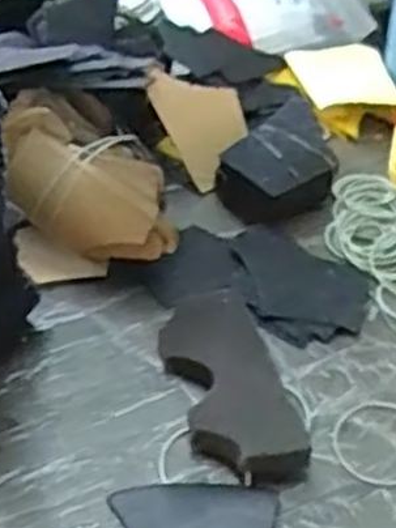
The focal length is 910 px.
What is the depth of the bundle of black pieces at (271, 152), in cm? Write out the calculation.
Edge pixels: (225, 207), (321, 128)
Physical span ≈ 8.8 cm
Span in the image = √((321 - 225)² + (207 - 128)²) = 124 px
Depth = focal length · physical span / span in the image = 910 · 8.8 / 124 = 64.6 cm
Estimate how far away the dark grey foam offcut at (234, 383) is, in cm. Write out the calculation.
Edge pixels: (184, 300), (276, 485)
Physical span ≈ 11.9 cm
Span in the image = √((276 - 184)² + (485 - 300)²) = 207 px
Depth = focal length · physical span / span in the image = 910 · 11.9 / 207 = 52.3 cm
